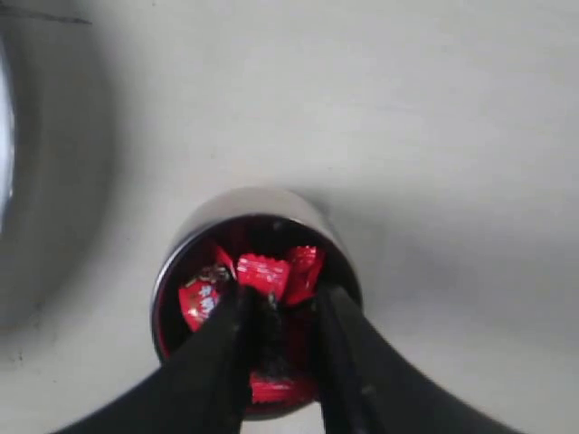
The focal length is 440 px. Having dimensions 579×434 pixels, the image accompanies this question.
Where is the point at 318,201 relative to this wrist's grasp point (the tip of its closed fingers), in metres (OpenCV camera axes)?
(0.015, -0.030, 0.094)

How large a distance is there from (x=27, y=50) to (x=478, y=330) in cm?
25.0

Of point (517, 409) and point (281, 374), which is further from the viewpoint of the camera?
point (517, 409)

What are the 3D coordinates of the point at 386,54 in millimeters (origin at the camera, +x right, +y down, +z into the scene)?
(46, -67, 208)

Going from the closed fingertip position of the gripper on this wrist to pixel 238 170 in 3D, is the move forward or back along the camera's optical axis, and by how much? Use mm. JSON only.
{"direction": "forward", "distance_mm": 89}

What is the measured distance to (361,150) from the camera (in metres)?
0.213

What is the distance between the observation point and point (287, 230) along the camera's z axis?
0.467 ft

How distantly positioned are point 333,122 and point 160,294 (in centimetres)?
11.6

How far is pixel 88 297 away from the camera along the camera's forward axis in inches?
8.34

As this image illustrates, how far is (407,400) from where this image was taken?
0.067 metres

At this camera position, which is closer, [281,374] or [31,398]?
[281,374]

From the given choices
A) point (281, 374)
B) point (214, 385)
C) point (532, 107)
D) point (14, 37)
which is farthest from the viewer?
point (532, 107)

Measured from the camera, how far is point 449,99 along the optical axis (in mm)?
213

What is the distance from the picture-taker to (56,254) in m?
0.208

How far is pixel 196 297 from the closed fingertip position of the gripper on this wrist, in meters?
0.029

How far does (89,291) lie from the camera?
212 mm

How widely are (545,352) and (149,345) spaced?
0.656 ft

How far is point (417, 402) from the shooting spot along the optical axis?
67mm

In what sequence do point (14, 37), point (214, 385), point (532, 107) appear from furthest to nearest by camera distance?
1. point (532, 107)
2. point (14, 37)
3. point (214, 385)

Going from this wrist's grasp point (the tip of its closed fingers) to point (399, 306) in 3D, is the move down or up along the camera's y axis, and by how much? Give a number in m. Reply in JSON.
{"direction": "down", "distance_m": 0.022}

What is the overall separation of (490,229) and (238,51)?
149 millimetres

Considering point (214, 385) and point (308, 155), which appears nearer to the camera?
point (214, 385)

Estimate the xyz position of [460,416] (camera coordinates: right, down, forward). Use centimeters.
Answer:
(2.4, 3.1, 6.3)

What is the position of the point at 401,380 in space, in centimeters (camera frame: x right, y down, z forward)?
(1.9, 3.0, 7.4)

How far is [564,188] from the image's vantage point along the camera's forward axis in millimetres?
222

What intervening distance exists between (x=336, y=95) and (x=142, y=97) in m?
0.089

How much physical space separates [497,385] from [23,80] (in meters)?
0.271
